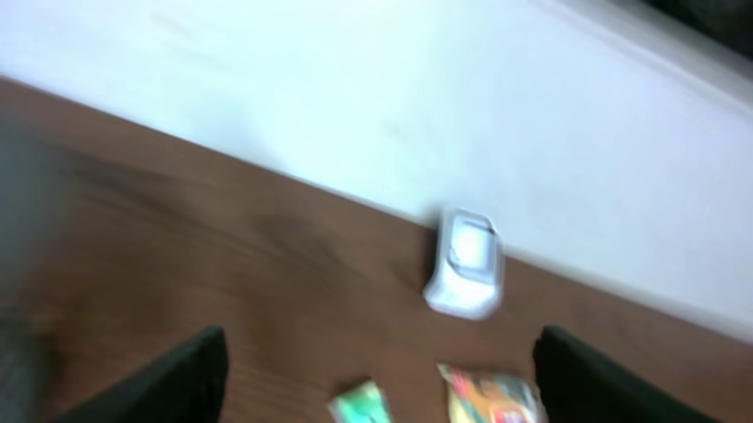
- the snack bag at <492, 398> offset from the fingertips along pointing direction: 21.2 cm
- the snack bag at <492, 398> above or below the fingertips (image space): below
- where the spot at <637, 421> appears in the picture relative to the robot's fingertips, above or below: below
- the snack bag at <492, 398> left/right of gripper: right
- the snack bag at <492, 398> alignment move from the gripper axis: right by 12.3 cm; down by 29.3 cm
